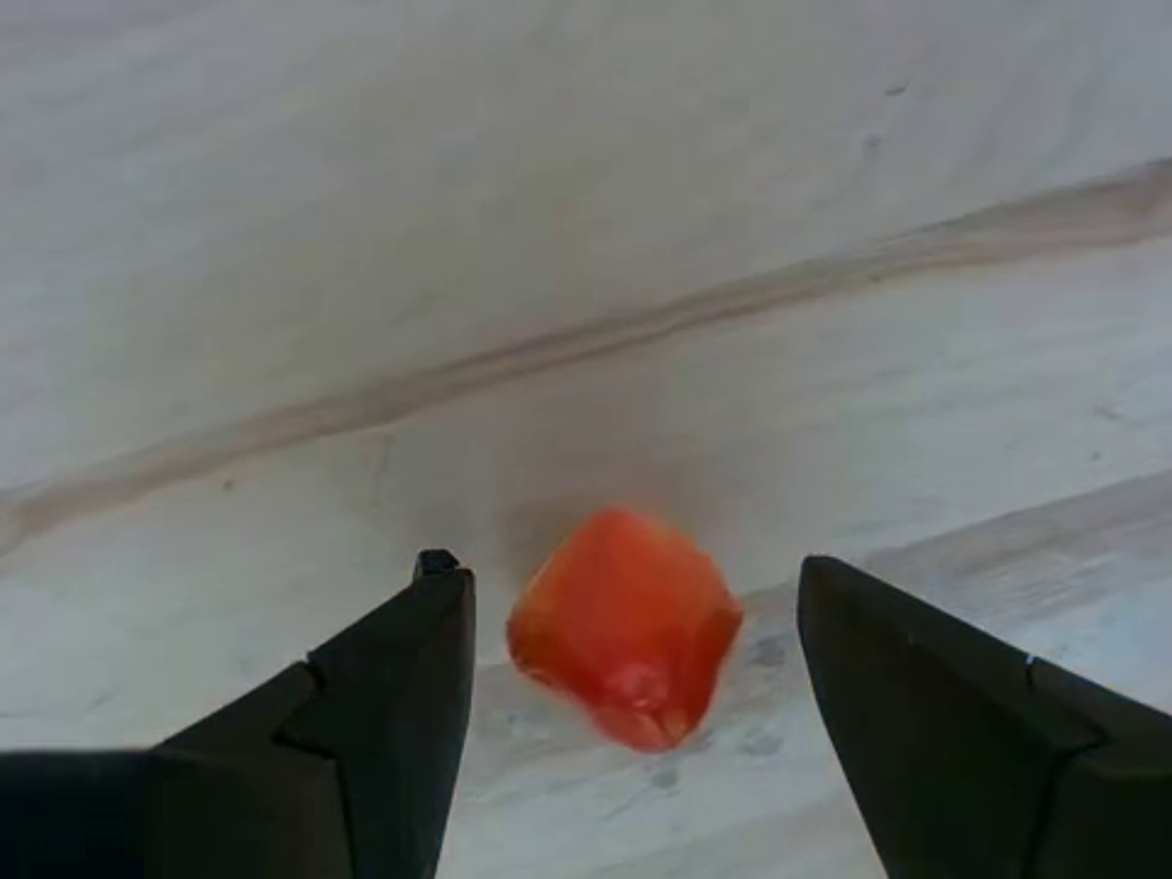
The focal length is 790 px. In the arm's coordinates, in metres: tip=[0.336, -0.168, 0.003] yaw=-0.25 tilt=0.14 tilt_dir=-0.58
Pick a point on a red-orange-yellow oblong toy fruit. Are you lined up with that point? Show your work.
Red-orange-yellow oblong toy fruit: pixel (628, 614)
Going straight down, the gripper lands at: (633, 585)
Gap right in the image ≈ -0.003 m
Gap up in the image ≈ 0.002 m
Image right, in the arm's axes = (cos(yaw), sin(yaw)) = (cos(-0.25), sin(-0.25)) = (0.969, -0.247)
Image up, in the arm's axes = (-sin(yaw), cos(yaw)) = (0.247, 0.969)
Move = gap right × image right + gap up × image up = -0.003 × (0.969, -0.247) + 0.002 × (0.247, 0.969) = (-0.002, 0.003) m
Target = tip + move = (0.336, -0.168) + (-0.002, 0.003) = (0.334, -0.165) m
Distance to move = √((-0.002)² + 0.003²) = 0.004 m
Lined up (within 0.02 m)? 0.004 < 0.02, so yes
